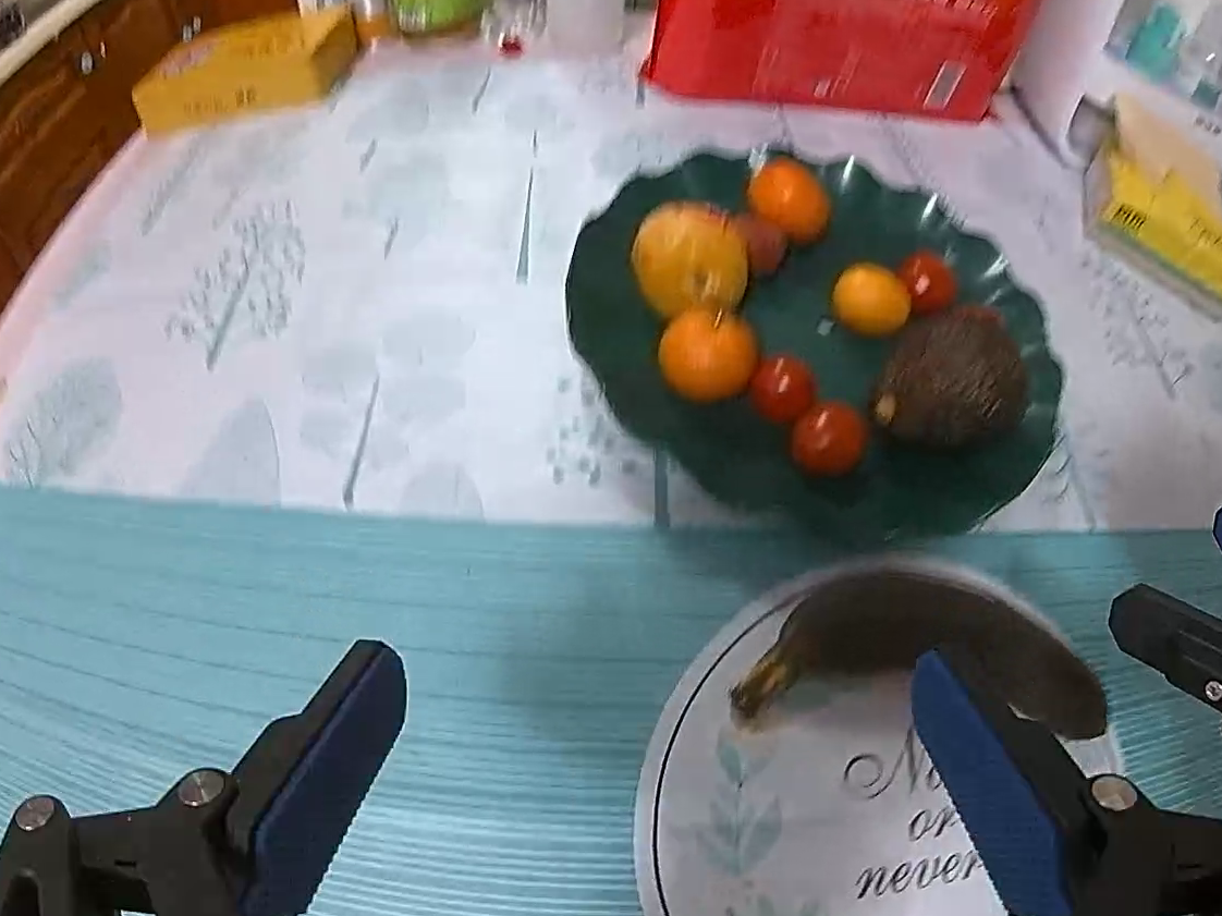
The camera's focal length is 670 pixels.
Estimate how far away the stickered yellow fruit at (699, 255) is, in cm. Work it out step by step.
True span ≈ 4.9 cm
Opposite edges: (632, 264), (746, 250)
Apparent span = √((746 - 632)² + (264 - 250)²) = 115 px
Distance = focal length × true span / apparent span = 670 × 4.9 / 115 = 28.5 cm
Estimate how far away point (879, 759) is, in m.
0.217
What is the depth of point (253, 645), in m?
0.219
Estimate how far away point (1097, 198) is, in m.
0.387
